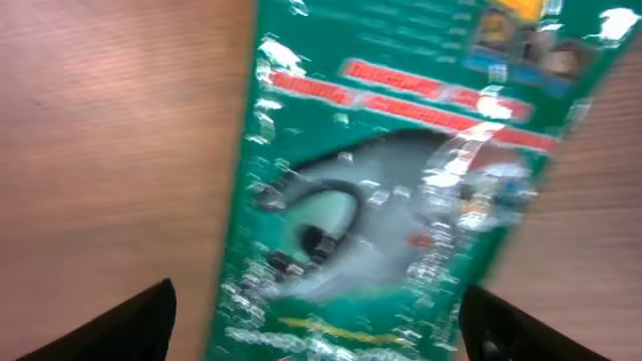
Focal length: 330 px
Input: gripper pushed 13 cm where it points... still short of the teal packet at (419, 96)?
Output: No.
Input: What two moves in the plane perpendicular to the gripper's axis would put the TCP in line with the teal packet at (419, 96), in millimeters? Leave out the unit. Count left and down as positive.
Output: [-43, -45]
